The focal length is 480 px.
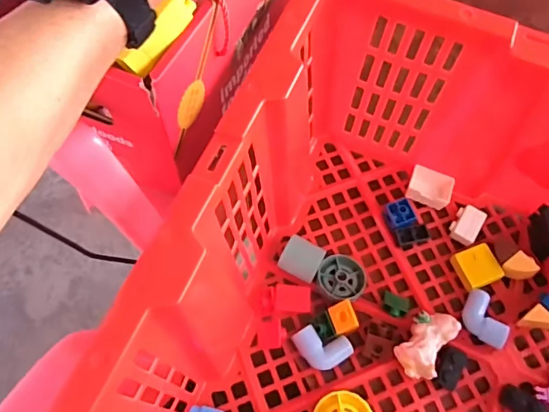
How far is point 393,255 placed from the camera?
1.358ft

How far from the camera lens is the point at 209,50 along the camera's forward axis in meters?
0.47

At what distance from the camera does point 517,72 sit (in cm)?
32.1

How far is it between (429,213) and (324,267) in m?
0.11

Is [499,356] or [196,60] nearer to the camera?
[499,356]

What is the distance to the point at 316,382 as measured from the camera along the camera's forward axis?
1.227ft

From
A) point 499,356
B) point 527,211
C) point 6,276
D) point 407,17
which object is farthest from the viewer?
point 6,276

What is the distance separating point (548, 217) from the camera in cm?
39.0

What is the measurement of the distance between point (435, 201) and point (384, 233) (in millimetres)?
52

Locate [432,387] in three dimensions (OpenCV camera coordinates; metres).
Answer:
(0.119, 0.135, 0.371)

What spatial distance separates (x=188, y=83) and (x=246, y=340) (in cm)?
24.4

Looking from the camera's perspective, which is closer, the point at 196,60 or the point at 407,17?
the point at 407,17

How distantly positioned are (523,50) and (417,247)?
0.18m

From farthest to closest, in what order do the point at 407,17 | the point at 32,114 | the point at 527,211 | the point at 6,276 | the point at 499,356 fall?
the point at 6,276 → the point at 527,211 → the point at 499,356 → the point at 407,17 → the point at 32,114

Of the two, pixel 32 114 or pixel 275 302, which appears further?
pixel 275 302

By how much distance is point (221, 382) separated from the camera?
1.216 feet

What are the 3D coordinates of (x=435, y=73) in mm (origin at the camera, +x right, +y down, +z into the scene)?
(121, -100, 357)

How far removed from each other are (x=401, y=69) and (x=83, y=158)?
28.1 centimetres

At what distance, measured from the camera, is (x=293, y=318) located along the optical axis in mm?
392

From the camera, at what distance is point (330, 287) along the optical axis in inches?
15.51

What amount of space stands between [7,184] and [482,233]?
1.197 ft

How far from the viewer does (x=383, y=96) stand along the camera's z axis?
0.39 meters

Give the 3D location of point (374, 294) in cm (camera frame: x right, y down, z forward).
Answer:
(8.2, 7.2, 40.1)
